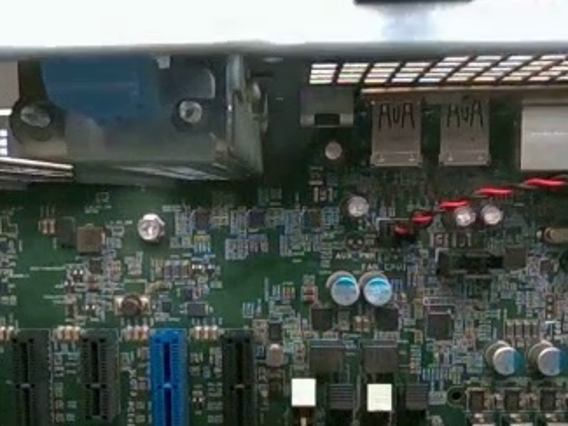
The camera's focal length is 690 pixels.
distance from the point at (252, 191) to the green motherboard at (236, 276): 2.5 cm
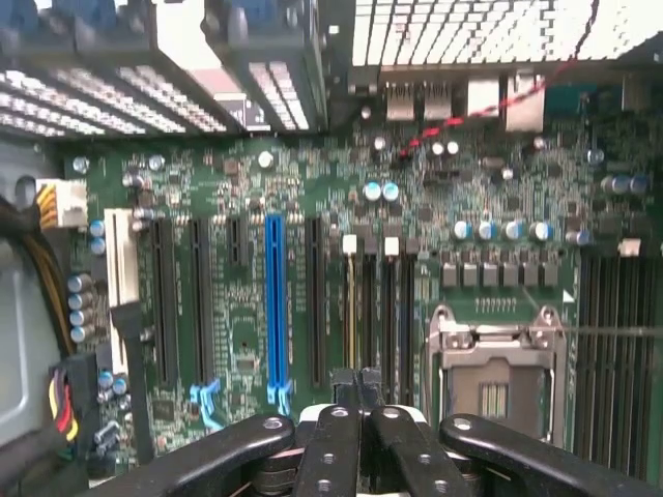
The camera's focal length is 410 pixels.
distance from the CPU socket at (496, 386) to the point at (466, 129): 13.8 cm
